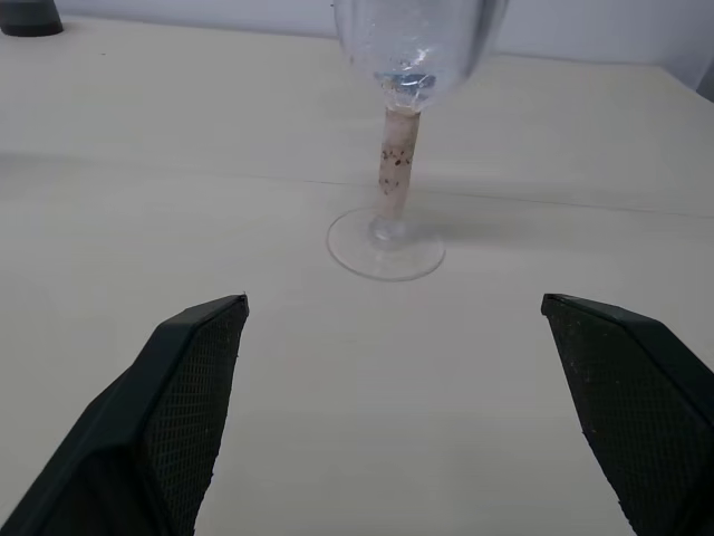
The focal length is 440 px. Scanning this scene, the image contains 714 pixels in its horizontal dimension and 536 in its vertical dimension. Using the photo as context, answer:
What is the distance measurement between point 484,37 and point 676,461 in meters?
0.18

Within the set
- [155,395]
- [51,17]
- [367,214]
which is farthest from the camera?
[51,17]

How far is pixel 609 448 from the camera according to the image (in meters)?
0.08

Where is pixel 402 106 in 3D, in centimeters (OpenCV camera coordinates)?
(2.7, -8.2, 21.9)

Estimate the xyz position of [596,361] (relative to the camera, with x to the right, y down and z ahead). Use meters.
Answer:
(0.047, 0.017, 0.084)

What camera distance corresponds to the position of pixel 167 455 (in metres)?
0.06

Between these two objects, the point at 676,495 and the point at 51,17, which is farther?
the point at 51,17

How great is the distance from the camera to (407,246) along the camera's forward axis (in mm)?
291

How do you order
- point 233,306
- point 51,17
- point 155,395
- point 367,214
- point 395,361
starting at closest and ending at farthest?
point 155,395 → point 233,306 → point 395,361 → point 367,214 → point 51,17

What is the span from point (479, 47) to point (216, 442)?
18.7cm

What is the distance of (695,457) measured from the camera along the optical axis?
6.0 cm

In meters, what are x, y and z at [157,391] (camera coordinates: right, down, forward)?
(-0.027, 0.017, 0.062)

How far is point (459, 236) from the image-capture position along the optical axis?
30.6cm

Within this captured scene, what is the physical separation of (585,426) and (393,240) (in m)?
0.21

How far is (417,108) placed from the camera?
0.714ft

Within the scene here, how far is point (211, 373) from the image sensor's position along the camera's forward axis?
0.258 feet

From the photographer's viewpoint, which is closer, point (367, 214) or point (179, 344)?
point (179, 344)

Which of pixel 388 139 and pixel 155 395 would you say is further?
pixel 388 139

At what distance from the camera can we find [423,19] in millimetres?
180

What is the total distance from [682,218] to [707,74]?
0.41 meters

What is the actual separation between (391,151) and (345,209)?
79mm

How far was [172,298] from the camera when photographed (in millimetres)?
244

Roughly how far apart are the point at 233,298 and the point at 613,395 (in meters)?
0.08
